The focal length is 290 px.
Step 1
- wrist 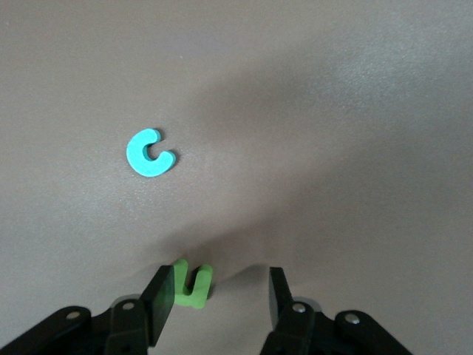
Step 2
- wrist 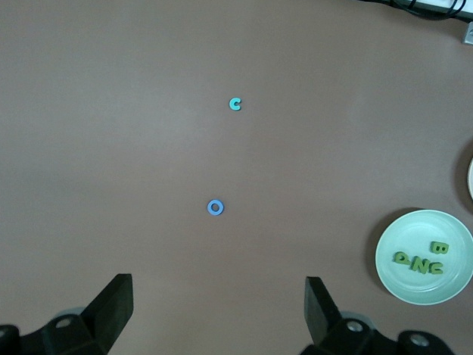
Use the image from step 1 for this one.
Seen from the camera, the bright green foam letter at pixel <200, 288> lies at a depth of 6 inches.
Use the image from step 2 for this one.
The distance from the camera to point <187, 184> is 25 inches.
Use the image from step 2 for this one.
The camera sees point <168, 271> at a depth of 25 inches.
